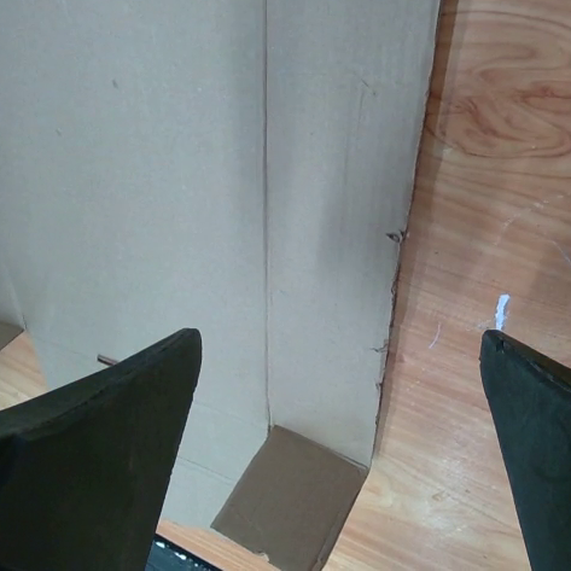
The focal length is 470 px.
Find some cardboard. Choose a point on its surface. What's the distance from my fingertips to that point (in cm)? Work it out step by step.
Where the fingertips would meet: at (322, 340), depth: about 14.9 cm
Cardboard: at (286, 511), depth: about 21.7 cm
Forward = object depth - fingertip depth = 21.7 - 14.9 = 6.8 cm
Right of the fingertips: about -2.0 cm
Down from the fingertips: about 8.9 cm
Distance = sqrt(forward^2 + right^2 + down^2) = sqrt(6.8^2 + (-2.0)^2 + 8.9^2) = 11.4 cm
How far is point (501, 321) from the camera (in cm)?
17.5
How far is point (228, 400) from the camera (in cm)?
25.8
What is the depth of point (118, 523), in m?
0.098
